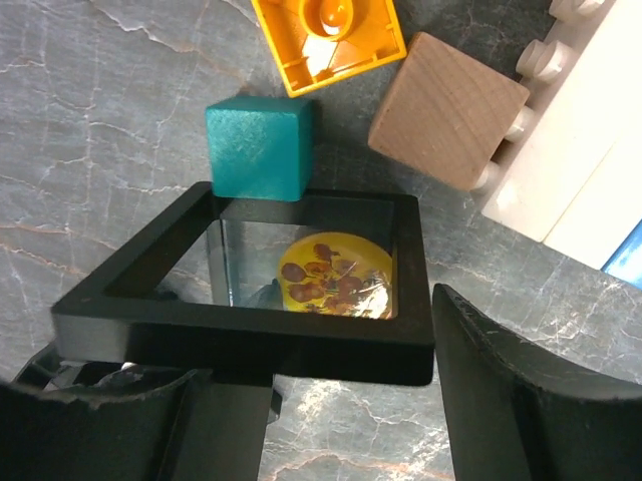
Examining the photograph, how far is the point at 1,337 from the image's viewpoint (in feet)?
0.642

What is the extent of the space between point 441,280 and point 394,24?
0.090 meters

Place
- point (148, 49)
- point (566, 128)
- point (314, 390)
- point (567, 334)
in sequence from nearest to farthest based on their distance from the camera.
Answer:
point (566, 128), point (148, 49), point (567, 334), point (314, 390)

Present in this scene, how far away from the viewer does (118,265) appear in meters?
0.101

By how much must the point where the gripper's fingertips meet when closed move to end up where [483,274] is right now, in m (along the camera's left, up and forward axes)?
(-0.046, 0.007, 0.003)

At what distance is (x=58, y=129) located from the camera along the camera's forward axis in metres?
0.151

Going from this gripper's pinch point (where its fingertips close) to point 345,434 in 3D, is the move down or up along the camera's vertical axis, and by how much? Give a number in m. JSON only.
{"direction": "down", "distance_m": 0.069}

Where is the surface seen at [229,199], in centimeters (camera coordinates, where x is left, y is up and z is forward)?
(2.7, 1.2, 13.4)

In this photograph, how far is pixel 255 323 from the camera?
84 millimetres

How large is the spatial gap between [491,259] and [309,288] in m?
0.070

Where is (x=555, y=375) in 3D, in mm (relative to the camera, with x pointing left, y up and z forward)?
(-41, -23, 71)

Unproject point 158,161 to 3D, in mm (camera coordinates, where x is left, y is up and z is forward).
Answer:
(54, 26, 151)

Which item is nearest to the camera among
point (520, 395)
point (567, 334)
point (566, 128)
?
point (520, 395)

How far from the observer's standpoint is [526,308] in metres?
0.155

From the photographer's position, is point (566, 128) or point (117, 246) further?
point (117, 246)

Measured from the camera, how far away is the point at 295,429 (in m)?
0.199

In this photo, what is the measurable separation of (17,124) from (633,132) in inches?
7.21

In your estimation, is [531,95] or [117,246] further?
[117,246]

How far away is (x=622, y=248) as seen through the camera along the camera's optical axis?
0.108 metres

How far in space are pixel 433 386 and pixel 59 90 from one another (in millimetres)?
172

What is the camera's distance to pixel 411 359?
0.081 metres

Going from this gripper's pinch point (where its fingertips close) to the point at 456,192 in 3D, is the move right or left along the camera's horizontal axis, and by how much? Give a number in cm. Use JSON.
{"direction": "right", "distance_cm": 3.3}

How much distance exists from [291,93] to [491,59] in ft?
0.196

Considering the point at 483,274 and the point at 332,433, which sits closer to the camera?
the point at 483,274

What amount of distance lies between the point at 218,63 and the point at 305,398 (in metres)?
0.136

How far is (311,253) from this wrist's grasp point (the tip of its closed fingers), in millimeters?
31

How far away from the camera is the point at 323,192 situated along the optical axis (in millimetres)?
140
